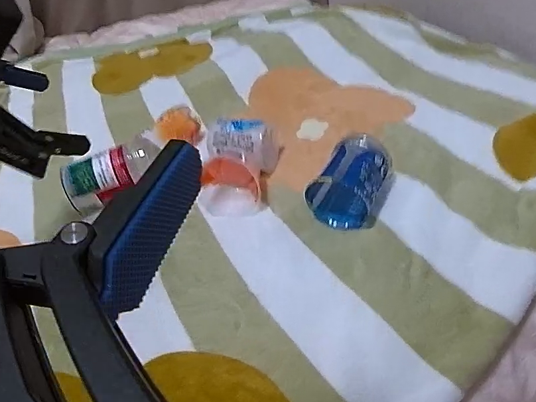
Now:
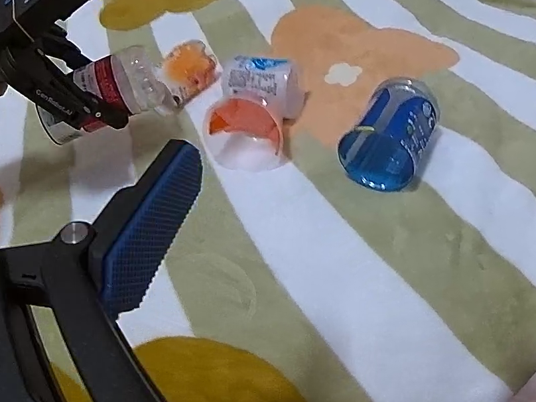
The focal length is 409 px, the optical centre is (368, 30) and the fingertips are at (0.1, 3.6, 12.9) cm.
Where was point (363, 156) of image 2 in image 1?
[328, 201]
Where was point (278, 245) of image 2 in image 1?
[260, 276]
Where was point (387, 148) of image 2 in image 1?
[348, 193]
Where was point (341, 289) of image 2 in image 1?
[313, 309]
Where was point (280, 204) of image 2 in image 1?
[261, 243]
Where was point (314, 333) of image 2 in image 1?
[291, 344]
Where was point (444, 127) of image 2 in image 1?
[398, 172]
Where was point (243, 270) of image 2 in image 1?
[234, 298]
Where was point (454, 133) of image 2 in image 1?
[406, 177]
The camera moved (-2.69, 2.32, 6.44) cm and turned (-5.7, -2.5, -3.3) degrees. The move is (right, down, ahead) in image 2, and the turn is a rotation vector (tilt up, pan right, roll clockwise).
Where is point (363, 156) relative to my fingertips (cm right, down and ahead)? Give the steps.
Same point in image 1: (328, 201)
Lens distortion: too large to triangulate
Depth by eye ≈ 31.2 cm
Right of the camera ≈ -0.4 cm
Down from the camera ≈ 10.0 cm
Offset = (right, down, depth) - fingertips = (-0.4, 10.0, 31.2) - (0.1, 3.6, 12.9) = (-0.5, 6.4, 18.3) cm
If I closed now, would that point be between the fingertips? no
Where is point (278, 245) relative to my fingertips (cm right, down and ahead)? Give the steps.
Same point in image 1: (260, 276)
Lens distortion: too large to triangulate
Depth by eye ≈ 26.6 cm
Right of the camera ≈ -6.6 cm
Down from the camera ≈ 15.8 cm
Offset = (right, down, depth) - fingertips = (-6.6, 15.8, 26.6) - (0.1, 3.6, 12.9) = (-6.7, 12.2, 13.7) cm
If I closed now, would that point be between the fingertips? no
